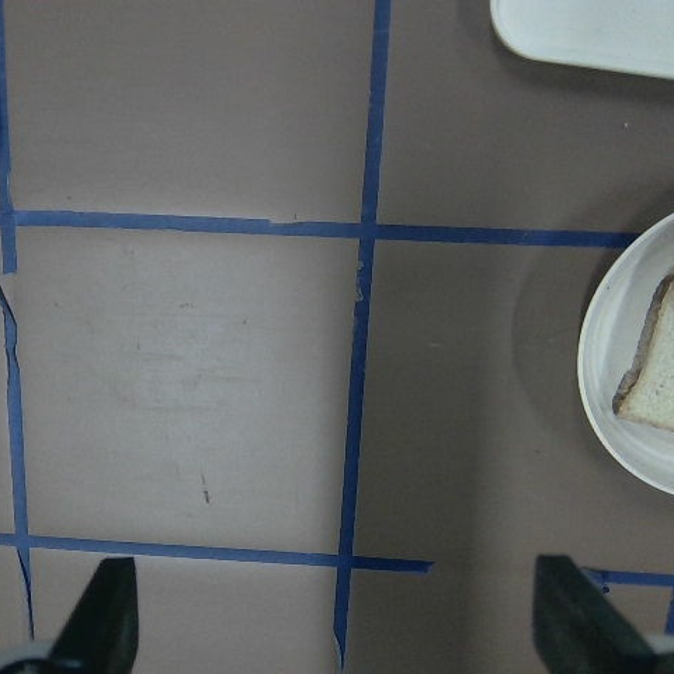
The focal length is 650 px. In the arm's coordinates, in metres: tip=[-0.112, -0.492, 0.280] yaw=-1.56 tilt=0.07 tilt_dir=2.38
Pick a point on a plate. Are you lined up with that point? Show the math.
Plate: pixel (614, 350)
Spot straight below the gripper: (321, 353)
Error right in the image ≈ 0.191 m
Error up in the image ≈ 0.002 m
Image right, in the arm's axes = (cos(yaw), sin(yaw)) = (cos(-1.56), sin(-1.56)) = (0.011, -1.000)
Image up, in the arm's axes = (-sin(yaw), cos(yaw)) = (1.000, 0.011)
Move = error right × image right + error up × image up = 0.191 × (0.011, -1.000) + 0.002 × (1.000, 0.011) = (0.004, -0.191) m
Target = tip + move = (-0.112, -0.492) + (0.004, -0.191) = (-0.108, -0.683) m
Length of the move = √(0.004² + (-0.191)²) = 0.191 m
Lined up (within 0.02 m)? 0.191 ≥ 0.02, so no
